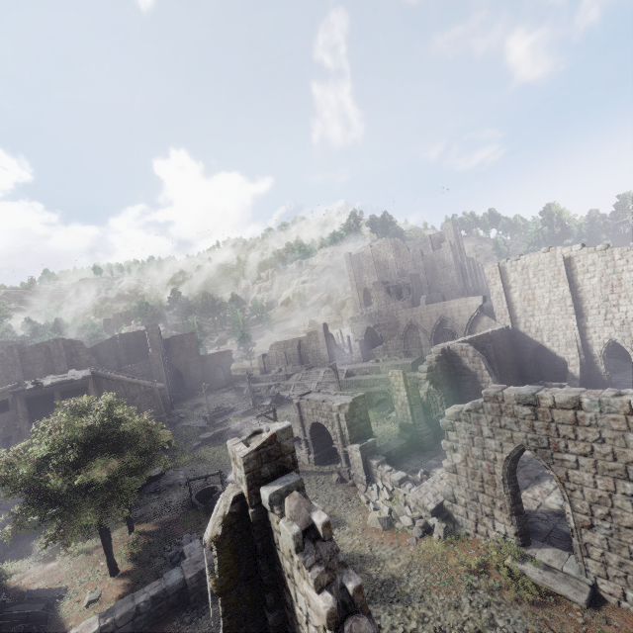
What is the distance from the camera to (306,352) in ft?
164

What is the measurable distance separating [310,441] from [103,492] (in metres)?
13.9

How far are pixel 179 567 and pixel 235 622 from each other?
8.53 m

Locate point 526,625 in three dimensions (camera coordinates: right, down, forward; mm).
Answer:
(6231, 9163, 9383)

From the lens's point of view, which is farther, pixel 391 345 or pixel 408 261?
pixel 408 261

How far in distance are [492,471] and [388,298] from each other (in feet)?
132

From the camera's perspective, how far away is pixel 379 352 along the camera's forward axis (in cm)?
4178

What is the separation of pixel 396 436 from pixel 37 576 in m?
23.2

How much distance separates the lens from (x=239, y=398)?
155 feet

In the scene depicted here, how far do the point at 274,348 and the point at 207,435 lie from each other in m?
23.0

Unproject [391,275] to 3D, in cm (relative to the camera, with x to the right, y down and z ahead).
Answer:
(1429, -785, 6056)

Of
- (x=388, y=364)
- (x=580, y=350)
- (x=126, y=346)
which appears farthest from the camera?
(x=126, y=346)

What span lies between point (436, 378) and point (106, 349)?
47.7m

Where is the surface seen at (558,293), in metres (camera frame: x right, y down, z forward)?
(19.91, -1.91, 26.06)

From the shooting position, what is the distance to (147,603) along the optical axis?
38.7ft

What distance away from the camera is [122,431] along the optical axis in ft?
52.1

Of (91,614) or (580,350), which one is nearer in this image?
(91,614)

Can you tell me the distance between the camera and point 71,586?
1488cm

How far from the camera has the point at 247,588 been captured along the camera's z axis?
22.4 feet

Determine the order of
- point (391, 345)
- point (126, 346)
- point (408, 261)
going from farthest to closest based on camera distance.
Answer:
1. point (408, 261)
2. point (126, 346)
3. point (391, 345)

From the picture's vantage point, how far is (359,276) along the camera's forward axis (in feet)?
212

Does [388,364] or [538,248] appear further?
[538,248]

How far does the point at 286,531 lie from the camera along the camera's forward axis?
5805 mm
